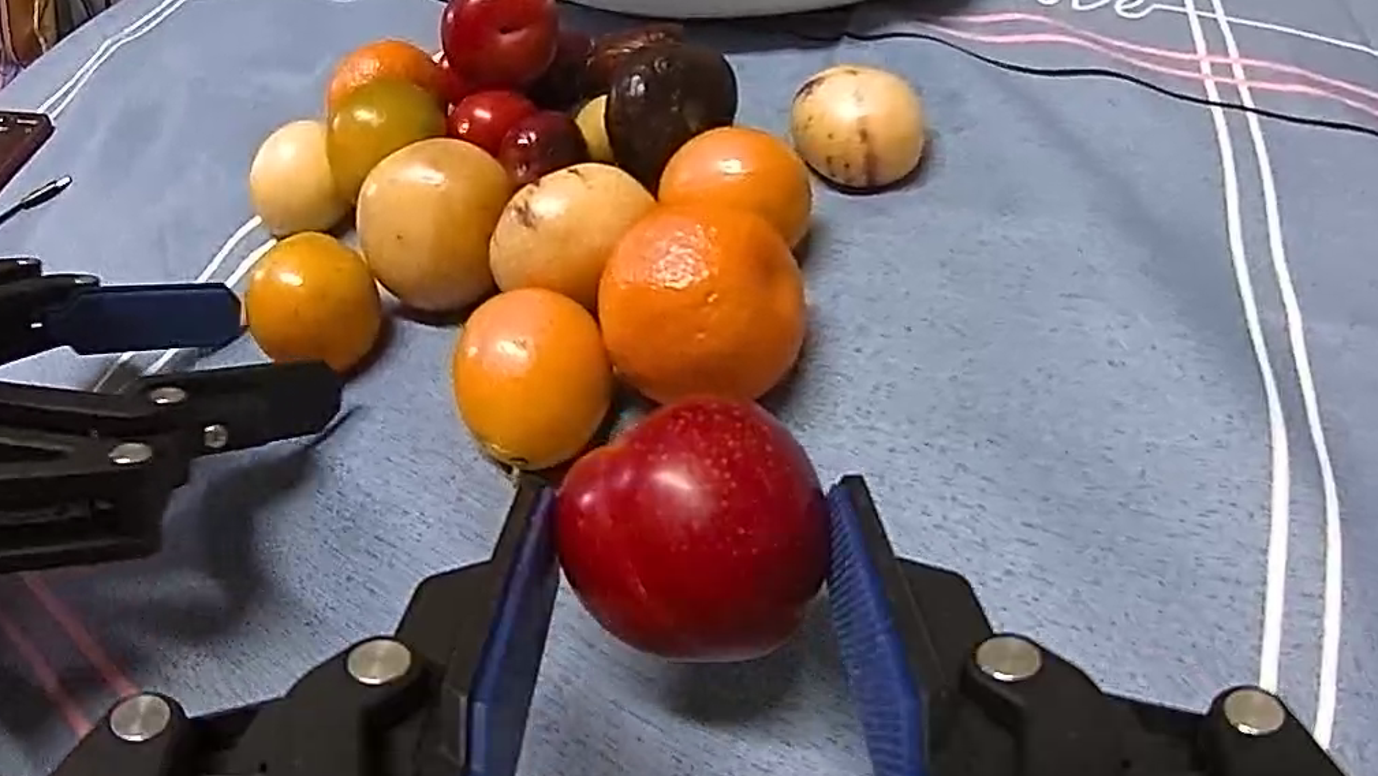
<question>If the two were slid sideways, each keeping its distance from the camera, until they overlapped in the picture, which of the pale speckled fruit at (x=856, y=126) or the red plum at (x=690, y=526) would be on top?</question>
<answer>The red plum.</answer>
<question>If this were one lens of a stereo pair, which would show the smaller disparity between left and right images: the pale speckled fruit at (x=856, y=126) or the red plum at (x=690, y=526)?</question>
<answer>The pale speckled fruit.</answer>
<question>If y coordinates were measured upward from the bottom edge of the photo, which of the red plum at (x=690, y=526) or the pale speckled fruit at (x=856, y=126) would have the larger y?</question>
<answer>The pale speckled fruit.</answer>
